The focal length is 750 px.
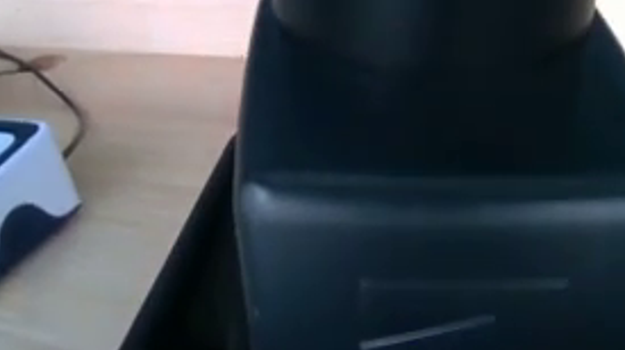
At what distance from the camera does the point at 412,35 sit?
0.216ft

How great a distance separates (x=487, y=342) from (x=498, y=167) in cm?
1.6

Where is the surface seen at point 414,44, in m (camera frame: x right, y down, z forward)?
(0.009, -0.012, 0.066)

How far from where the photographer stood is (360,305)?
63 millimetres

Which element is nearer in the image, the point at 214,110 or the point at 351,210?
the point at 351,210

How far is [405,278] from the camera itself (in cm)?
6.1

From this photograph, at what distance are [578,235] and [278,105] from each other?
2.8 cm

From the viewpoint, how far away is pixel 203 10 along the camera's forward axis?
0.728 m

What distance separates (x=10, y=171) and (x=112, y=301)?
0.103m

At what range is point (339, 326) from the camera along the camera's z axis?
0.211 feet

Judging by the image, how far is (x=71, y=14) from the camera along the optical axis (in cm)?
80.8

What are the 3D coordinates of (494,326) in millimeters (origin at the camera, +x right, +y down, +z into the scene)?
(16, 13, 63)

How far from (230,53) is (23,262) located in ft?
1.028

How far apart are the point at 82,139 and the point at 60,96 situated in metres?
0.110

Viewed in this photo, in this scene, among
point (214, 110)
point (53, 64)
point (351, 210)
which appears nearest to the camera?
point (351, 210)

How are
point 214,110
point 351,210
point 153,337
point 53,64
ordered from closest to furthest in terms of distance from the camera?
point 351,210 < point 153,337 < point 214,110 < point 53,64

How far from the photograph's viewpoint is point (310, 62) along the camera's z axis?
71 mm

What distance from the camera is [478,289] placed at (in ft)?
0.201

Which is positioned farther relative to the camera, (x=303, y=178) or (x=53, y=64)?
(x=53, y=64)

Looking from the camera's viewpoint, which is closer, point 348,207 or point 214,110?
point 348,207

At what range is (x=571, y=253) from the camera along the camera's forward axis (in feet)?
0.193

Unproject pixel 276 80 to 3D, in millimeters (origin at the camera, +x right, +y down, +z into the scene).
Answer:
(-3, -9, 69)
